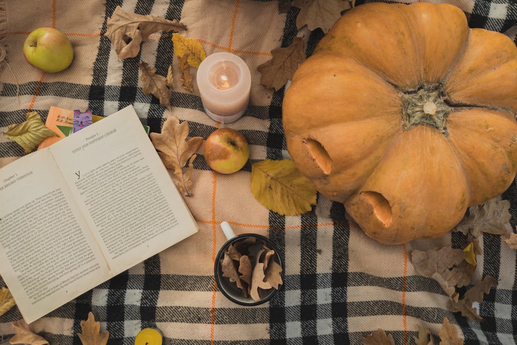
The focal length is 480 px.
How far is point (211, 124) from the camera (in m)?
0.665
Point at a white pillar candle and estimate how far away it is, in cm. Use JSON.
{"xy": [224, 86], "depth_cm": 63.0}
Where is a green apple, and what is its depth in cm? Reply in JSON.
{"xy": [48, 49], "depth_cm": 63.3}
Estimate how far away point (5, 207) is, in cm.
63.8
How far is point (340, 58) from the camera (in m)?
0.553
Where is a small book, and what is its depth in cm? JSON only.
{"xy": [64, 125], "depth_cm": 65.6}
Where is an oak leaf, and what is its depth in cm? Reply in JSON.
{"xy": [135, 30], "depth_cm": 65.0}
